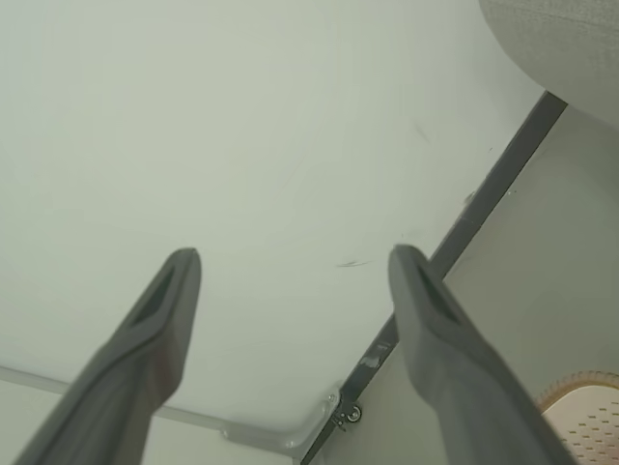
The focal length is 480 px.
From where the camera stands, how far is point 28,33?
653mm

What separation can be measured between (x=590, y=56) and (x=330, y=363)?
0.81m

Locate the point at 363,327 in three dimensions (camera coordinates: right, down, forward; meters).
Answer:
(0.112, 0.195, 0.983)

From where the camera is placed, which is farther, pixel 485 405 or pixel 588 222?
pixel 588 222

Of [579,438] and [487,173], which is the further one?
[487,173]

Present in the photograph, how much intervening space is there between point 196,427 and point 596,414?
2.789 ft

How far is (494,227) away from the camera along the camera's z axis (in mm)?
861

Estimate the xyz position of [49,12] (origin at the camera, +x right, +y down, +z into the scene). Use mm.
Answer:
(-348, -295, 645)

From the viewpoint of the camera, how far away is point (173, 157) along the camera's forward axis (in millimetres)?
770

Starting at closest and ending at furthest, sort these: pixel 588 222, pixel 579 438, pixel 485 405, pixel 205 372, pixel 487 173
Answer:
pixel 485 405 → pixel 579 438 → pixel 588 222 → pixel 487 173 → pixel 205 372

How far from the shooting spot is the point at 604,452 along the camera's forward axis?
0.49 metres

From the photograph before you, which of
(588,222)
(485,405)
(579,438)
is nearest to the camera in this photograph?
(485,405)

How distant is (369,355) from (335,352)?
0.07 metres

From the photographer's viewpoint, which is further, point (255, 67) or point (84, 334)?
point (84, 334)

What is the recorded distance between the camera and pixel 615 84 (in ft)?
1.04

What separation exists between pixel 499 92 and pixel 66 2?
0.63 metres

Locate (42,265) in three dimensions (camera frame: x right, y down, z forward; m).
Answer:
(-0.490, 0.058, 0.841)

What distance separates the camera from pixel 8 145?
2.385ft

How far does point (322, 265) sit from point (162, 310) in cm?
81.4

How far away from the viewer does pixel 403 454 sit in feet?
2.84

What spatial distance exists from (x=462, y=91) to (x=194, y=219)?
0.47m

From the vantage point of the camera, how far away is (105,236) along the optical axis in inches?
32.46

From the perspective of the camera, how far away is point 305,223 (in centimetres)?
85.3
